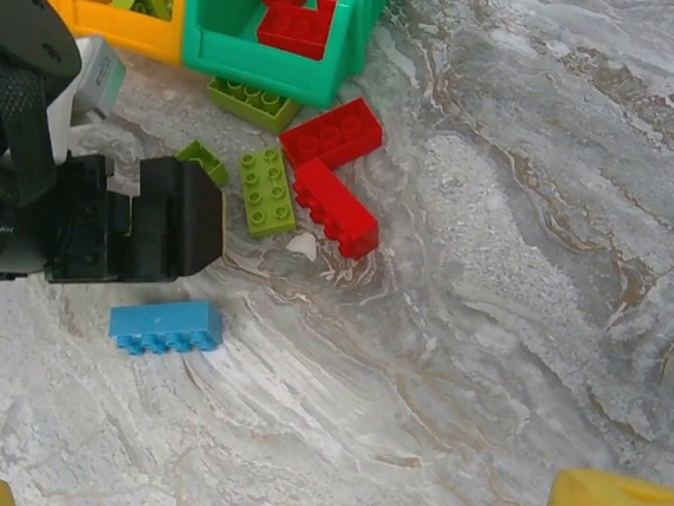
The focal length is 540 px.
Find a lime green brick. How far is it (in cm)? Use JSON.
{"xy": [266, 198], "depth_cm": 37.1}
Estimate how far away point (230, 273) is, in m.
0.37
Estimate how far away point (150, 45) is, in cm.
40.8
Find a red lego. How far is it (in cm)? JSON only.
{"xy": [350, 225], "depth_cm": 32.8}
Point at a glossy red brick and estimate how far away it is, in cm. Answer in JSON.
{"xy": [297, 31], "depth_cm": 39.9}
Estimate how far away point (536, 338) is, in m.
0.32
